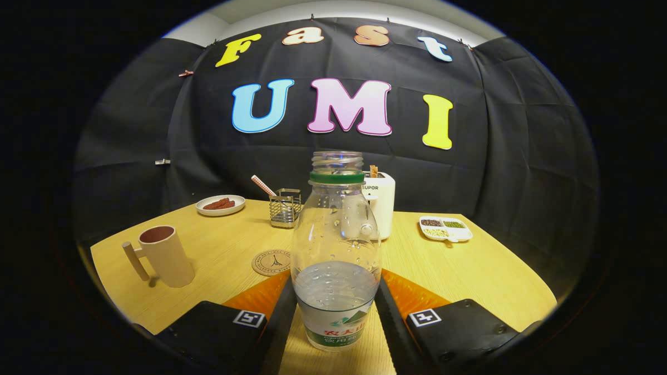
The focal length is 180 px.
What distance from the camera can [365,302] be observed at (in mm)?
98

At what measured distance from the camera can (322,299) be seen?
0.10 metres

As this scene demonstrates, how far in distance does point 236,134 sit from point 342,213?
33.51 inches

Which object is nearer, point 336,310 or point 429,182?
point 336,310

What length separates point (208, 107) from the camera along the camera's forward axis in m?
0.74

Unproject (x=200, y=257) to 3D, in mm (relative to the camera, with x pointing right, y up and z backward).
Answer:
(-279, -160, -276)

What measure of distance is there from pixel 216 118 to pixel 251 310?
3.330 feet

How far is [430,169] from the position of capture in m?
0.69

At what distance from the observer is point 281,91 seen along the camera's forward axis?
0.69 m

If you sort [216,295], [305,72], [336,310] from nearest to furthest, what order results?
[336,310] < [216,295] < [305,72]

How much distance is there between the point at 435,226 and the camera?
44.2 centimetres

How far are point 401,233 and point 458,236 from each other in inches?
6.11

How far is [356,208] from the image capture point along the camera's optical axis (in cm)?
10.6

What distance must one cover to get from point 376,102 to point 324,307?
768 millimetres

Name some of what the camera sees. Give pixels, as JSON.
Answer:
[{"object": "clear bottle", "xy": [336, 252]}]

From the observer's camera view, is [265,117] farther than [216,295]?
Yes

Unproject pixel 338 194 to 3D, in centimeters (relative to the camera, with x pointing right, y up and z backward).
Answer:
(0.3, -0.5, -10.6)

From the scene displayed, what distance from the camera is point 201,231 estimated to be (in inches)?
15.73
